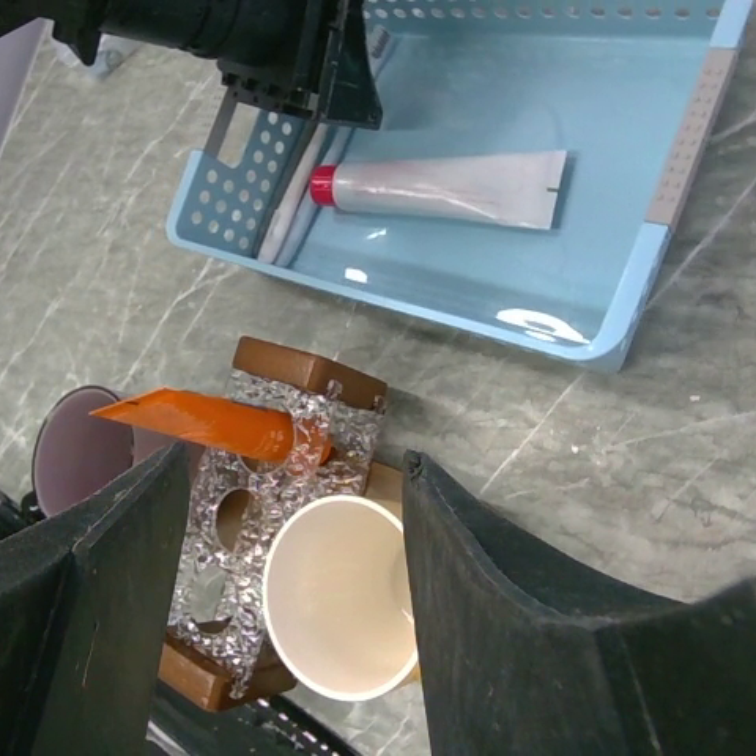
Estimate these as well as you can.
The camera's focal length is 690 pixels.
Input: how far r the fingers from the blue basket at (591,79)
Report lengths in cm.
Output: That's about 35.6 cm.
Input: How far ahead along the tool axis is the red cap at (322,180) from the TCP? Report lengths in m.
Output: Roughly 0.313 m ahead of the tips.
